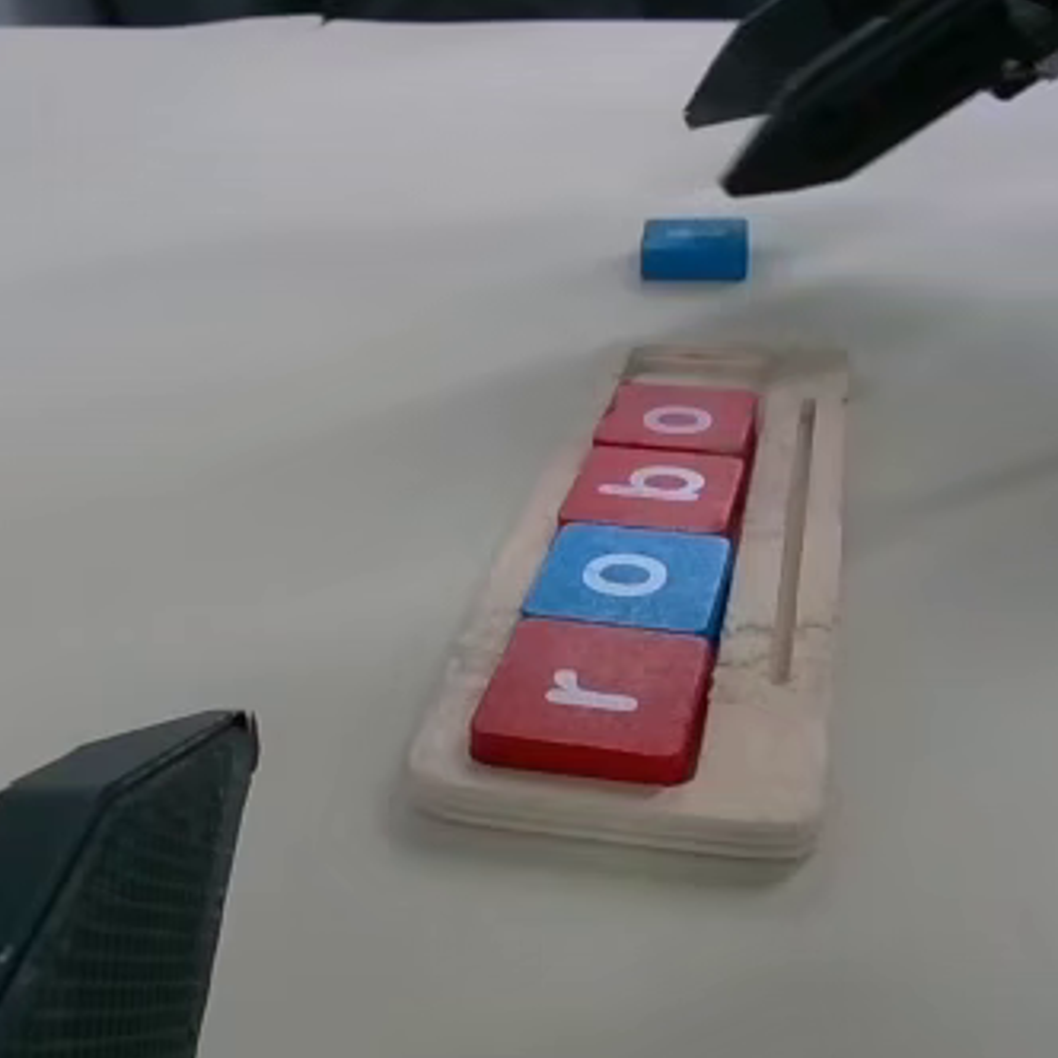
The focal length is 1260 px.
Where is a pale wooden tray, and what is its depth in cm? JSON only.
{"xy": [753, 804], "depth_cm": 16.8}
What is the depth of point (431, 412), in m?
0.291
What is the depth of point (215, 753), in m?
0.093
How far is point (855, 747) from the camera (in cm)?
19.5
